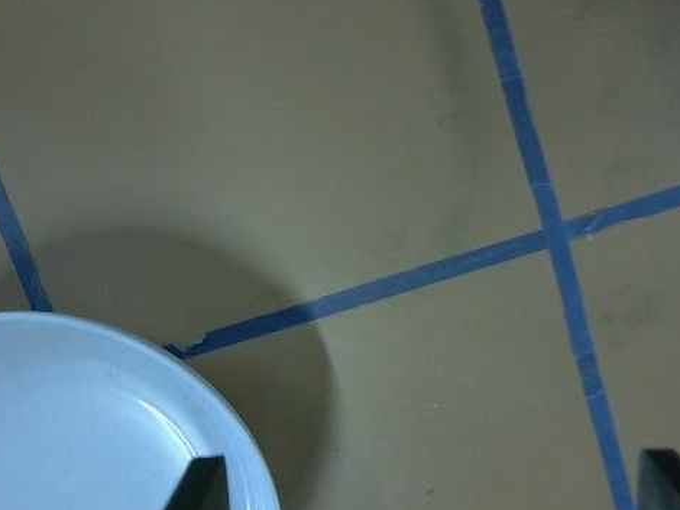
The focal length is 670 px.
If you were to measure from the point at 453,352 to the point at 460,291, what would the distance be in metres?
0.031

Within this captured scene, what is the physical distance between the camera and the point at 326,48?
11.98 inches

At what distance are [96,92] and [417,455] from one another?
234 mm

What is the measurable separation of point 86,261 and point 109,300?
2.2 centimetres

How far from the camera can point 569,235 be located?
317 mm

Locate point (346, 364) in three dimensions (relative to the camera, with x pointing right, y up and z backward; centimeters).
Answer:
(0.3, -5.4, -33.5)

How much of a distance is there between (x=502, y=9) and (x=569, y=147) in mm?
70

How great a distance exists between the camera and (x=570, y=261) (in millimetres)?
319

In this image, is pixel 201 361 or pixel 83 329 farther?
pixel 201 361

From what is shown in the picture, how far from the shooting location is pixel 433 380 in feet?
1.098

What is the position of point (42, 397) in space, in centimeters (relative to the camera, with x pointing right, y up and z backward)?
(-14.3, -6.9, -33.7)

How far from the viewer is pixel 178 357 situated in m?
0.337

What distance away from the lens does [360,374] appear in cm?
33.6

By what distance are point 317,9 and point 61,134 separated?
132mm

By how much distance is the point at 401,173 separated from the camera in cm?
31.4

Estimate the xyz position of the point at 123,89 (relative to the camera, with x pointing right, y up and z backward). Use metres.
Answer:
(-0.099, 0.076, -0.312)

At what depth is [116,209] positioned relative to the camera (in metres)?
0.324

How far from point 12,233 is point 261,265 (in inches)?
4.67

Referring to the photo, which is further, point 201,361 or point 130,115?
point 201,361

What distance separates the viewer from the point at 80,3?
305 millimetres
